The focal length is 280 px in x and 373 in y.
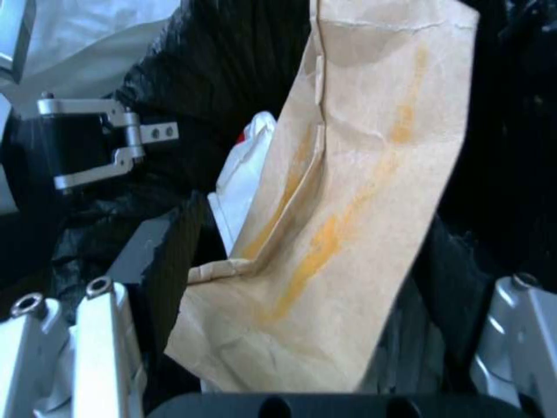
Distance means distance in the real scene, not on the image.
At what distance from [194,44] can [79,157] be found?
0.09 m

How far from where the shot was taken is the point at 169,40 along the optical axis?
19.6 centimetres

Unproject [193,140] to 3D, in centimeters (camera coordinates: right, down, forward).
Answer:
(-6.7, -3.8, 21.5)

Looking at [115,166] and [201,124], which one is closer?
[115,166]

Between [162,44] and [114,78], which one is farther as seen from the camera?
[114,78]

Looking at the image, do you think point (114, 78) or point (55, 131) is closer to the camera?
point (55, 131)

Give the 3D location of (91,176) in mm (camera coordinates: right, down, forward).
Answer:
(-112, -13, 164)

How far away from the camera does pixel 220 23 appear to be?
202 millimetres

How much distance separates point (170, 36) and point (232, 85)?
0.05 metres

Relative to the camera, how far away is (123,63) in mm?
312

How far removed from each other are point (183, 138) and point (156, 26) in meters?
0.13

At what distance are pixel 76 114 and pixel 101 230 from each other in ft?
0.19

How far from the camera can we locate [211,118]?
0.22m

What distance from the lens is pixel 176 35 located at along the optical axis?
196 mm

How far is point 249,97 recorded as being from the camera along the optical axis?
23.1cm

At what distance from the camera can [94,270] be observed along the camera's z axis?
183 mm

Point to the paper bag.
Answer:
(360, 174)

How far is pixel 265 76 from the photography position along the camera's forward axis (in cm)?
22.6
